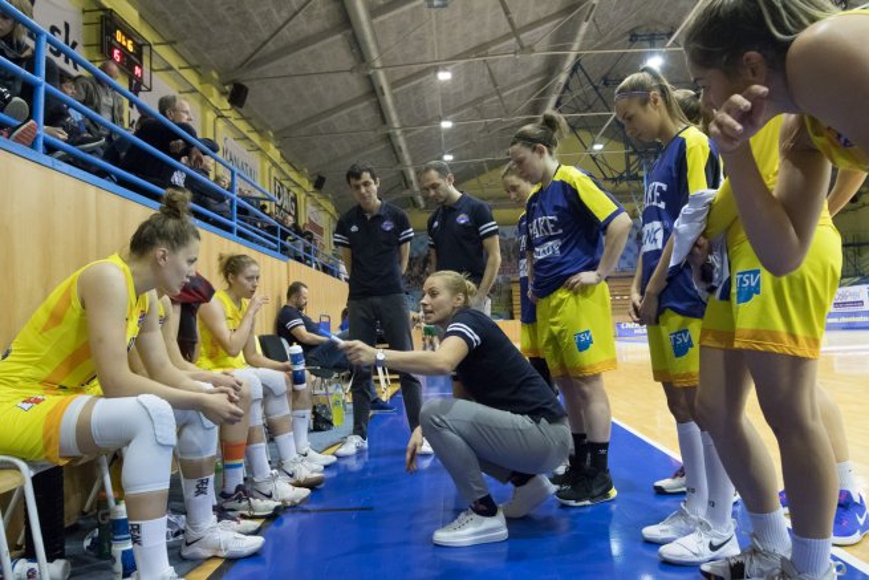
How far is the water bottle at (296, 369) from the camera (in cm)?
351.2
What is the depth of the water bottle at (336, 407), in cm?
551.6
